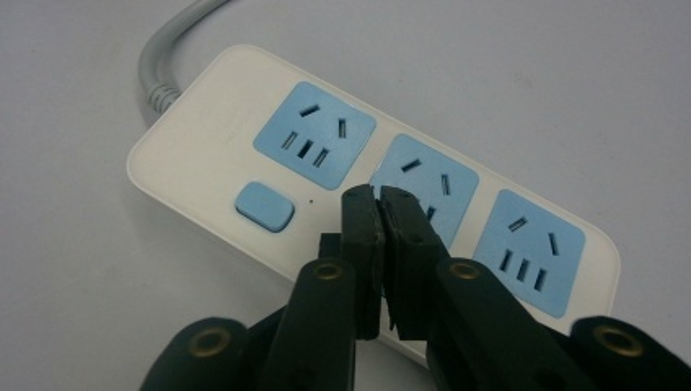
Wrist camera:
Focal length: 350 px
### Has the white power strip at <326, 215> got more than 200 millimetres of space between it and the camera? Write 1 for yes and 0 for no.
0

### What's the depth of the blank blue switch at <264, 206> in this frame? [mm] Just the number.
114

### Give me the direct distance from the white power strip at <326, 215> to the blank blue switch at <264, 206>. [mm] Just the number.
20

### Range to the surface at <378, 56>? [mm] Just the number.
179

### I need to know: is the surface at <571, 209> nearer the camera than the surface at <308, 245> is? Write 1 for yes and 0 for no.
0

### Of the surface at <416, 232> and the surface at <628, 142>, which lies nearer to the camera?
surface at <416, 232>

